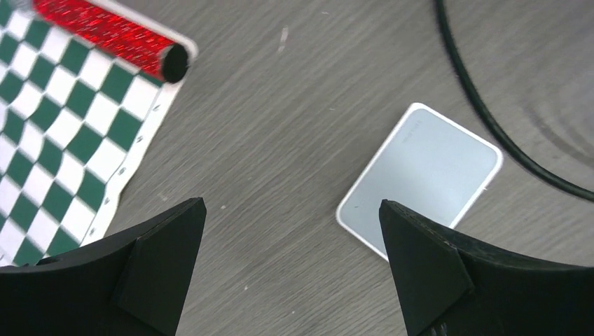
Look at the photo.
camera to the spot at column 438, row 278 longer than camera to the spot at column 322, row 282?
No.
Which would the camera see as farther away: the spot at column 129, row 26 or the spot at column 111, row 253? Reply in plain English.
Between the spot at column 129, row 26 and the spot at column 111, row 253, the more distant from the lens is the spot at column 129, row 26.
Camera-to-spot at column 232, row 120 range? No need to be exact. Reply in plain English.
The spot at column 232, row 120 lies at roughly 28 cm from the camera.
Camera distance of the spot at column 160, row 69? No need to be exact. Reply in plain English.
As far as I can tell, the spot at column 160, row 69 is 26 cm from the camera.
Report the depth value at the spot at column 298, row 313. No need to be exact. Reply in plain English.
The z-distance from the camera to the spot at column 298, row 313 is 24 cm.
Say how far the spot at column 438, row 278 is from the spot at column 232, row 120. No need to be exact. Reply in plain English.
The distance of the spot at column 438, row 278 from the spot at column 232, row 120 is about 23 cm.
